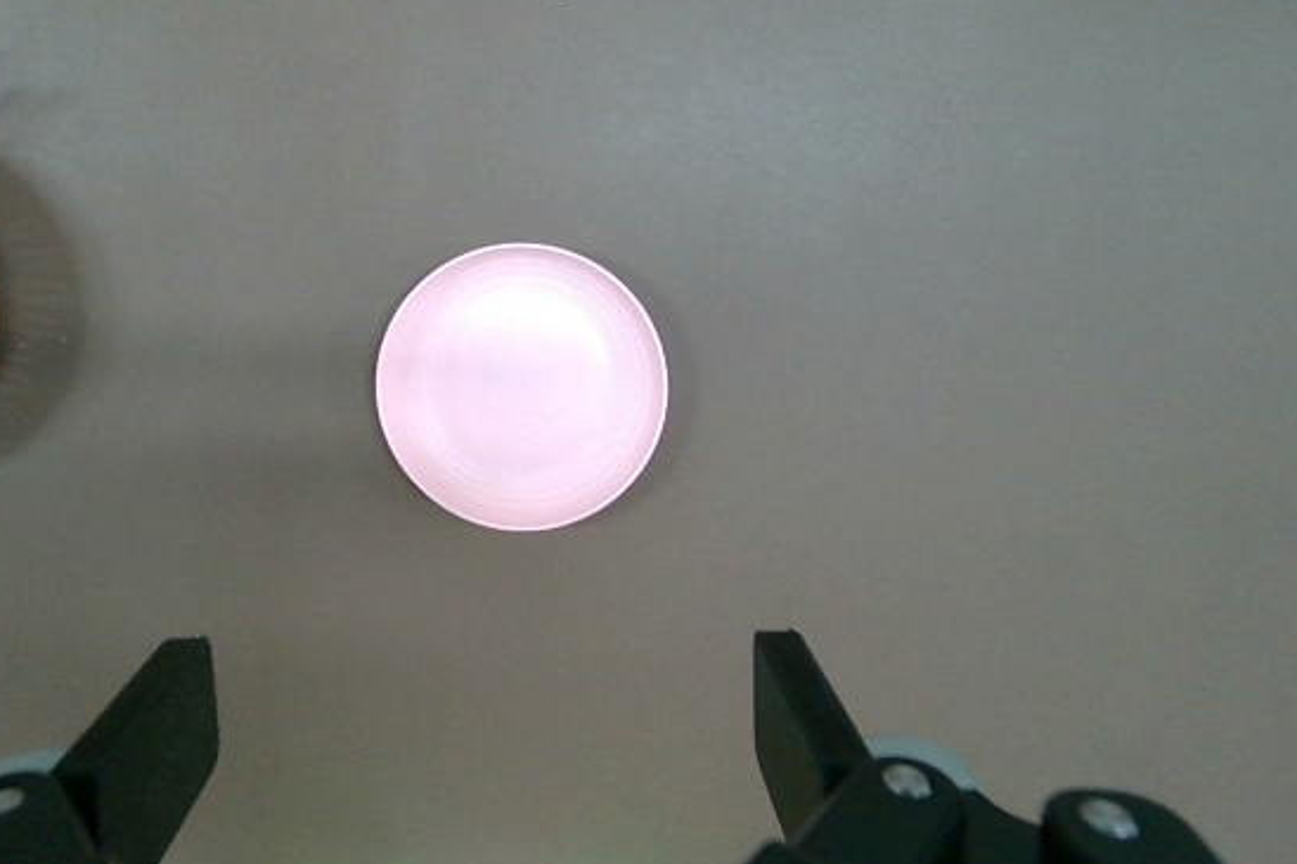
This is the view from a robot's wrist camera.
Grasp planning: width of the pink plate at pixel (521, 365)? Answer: That'd be about 195 mm.
